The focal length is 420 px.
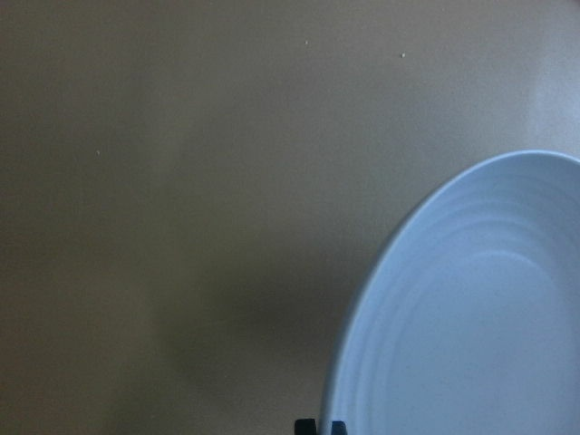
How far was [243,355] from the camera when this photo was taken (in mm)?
234

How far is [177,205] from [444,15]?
0.209 metres

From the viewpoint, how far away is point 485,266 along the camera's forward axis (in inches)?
7.82

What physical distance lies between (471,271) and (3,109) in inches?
8.80

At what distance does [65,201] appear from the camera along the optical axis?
19.7 centimetres

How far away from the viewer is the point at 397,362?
182mm

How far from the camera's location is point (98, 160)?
0.659ft

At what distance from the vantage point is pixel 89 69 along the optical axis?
0.197 m

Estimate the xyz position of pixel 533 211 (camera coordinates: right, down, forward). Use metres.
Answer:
(0.116, -0.004, 0.201)

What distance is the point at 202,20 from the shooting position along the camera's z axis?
8.47 inches

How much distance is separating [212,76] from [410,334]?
0.160 meters

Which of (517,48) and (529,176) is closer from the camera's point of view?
(529,176)

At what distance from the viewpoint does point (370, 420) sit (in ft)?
0.578

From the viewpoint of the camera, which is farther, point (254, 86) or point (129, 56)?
point (254, 86)

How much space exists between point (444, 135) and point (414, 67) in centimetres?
4.8

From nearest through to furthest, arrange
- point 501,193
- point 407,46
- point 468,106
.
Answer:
point 501,193 → point 407,46 → point 468,106

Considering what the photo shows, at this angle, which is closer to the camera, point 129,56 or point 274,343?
point 129,56

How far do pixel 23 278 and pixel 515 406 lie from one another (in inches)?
9.57

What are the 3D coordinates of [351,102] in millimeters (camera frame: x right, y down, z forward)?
(36, -70, 250)

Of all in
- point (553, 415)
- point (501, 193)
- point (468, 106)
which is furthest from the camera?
point (468, 106)

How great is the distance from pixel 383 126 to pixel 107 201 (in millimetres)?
164

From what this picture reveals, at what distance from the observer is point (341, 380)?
155 mm

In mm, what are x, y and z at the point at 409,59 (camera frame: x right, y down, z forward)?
(74, -101, 264)
